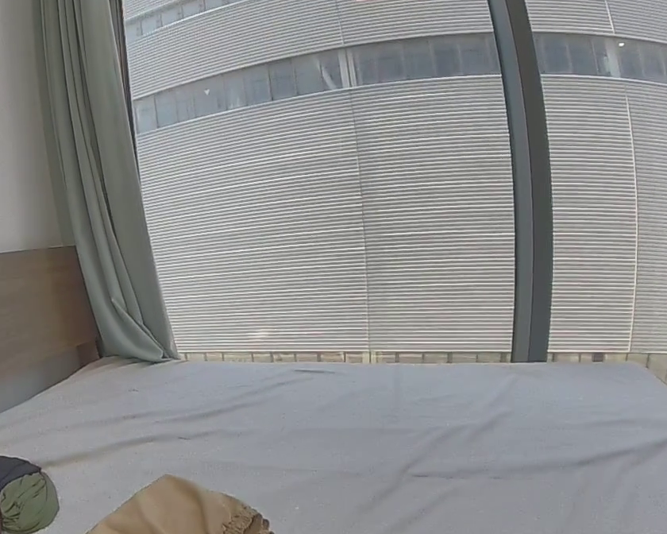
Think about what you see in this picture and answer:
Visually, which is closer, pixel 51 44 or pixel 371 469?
pixel 371 469

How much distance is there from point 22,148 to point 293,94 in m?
1.008

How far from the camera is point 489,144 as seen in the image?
1.415m

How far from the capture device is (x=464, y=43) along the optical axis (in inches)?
54.84

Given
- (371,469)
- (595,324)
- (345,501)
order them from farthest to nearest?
(595,324)
(371,469)
(345,501)

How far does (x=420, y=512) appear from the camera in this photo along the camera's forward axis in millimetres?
552

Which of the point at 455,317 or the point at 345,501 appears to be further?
the point at 455,317

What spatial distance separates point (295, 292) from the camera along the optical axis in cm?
148.2

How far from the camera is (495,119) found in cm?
140.8

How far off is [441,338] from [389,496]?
0.917 metres

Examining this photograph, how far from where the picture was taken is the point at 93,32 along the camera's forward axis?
1.309 metres

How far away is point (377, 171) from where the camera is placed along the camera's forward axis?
1.444 metres

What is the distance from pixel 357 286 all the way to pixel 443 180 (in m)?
0.458

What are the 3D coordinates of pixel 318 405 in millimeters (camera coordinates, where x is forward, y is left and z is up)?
(990, 28, -339)

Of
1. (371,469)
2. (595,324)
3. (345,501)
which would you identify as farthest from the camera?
(595,324)

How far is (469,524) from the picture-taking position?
0.520 meters

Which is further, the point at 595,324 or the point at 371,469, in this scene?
the point at 595,324

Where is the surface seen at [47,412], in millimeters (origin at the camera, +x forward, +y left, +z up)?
(893, 775, -375)

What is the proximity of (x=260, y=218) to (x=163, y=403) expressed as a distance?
2.446 feet

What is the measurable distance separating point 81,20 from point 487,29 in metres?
1.432

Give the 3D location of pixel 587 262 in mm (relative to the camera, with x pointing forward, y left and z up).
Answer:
(1288, -811, 44)

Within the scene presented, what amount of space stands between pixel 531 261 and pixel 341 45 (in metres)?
0.931

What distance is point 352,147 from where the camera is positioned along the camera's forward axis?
56.82 inches
